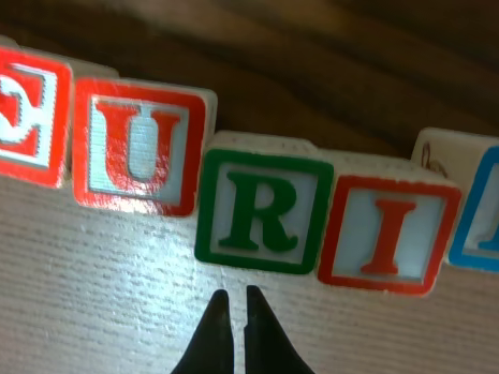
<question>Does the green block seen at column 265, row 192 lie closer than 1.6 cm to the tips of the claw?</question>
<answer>no</answer>
